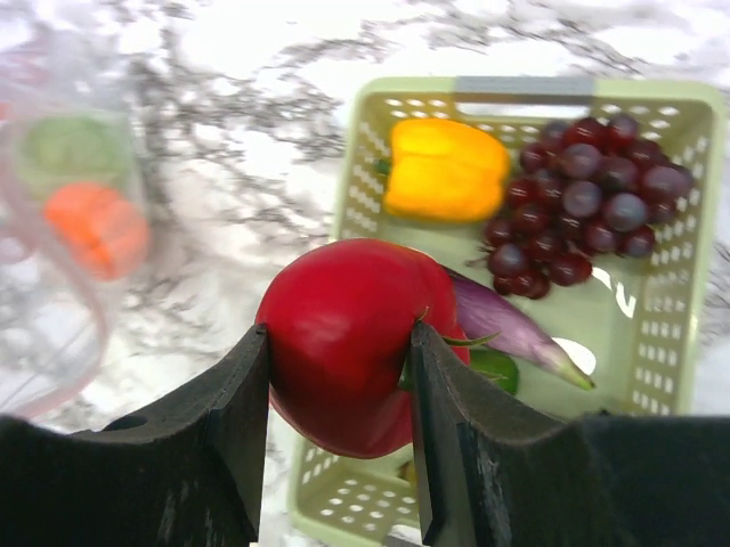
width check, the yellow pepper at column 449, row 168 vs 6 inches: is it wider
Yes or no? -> no
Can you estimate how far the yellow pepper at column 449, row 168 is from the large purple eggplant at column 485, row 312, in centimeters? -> ~9.8 centimeters
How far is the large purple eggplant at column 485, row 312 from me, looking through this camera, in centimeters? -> Maybe 29.8 centimeters.
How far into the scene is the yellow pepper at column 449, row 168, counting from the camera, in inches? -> Close to 11.3 inches.
